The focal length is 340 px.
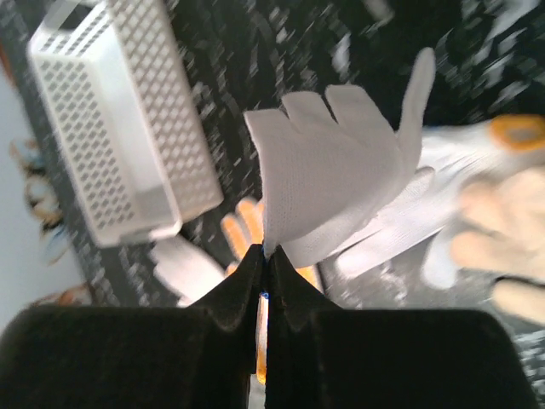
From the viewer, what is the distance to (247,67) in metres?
0.36

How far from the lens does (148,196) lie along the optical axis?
1.717ft

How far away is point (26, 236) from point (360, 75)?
79.6 centimetres

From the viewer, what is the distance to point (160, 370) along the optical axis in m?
0.03

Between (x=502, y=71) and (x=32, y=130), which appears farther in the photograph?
(x=32, y=130)

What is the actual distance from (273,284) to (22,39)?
0.79 m

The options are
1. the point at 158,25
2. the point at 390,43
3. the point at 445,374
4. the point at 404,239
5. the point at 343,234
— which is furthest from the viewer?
the point at 158,25

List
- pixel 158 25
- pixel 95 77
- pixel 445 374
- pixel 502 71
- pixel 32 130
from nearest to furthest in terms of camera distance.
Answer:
pixel 445 374
pixel 502 71
pixel 158 25
pixel 95 77
pixel 32 130

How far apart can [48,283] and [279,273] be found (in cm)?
86.0

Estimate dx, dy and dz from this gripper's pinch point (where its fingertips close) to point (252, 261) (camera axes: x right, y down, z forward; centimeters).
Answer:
(-0.5, -0.1, -3.3)

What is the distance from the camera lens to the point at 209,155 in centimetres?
42.0

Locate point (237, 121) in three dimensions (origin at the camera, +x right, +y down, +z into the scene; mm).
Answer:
(-42, -101, 388)

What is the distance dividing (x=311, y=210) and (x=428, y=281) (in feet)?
0.67

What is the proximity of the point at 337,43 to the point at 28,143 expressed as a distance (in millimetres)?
779

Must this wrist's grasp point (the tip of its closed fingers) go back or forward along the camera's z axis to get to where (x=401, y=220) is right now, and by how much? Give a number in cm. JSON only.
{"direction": "forward", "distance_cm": 15.2}

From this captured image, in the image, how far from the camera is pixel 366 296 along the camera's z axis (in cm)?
35.1

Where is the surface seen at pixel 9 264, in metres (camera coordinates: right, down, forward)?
(-0.569, 0.122, 0.713)

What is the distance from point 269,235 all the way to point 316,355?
11.6cm

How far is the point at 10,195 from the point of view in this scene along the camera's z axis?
2.386 ft

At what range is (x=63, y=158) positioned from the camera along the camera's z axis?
2.189 feet

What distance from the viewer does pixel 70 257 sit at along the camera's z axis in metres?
0.81

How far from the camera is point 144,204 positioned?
21.06 inches

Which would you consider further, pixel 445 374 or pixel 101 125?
pixel 101 125

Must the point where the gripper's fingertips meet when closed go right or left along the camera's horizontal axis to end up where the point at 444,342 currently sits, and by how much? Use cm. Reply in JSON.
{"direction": "right", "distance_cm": 1.8}

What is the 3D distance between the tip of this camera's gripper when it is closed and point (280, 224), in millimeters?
14

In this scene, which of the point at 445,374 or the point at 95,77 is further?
the point at 95,77

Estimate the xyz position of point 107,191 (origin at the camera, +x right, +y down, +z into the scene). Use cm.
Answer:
(-25.3, -2.6, 50.9)
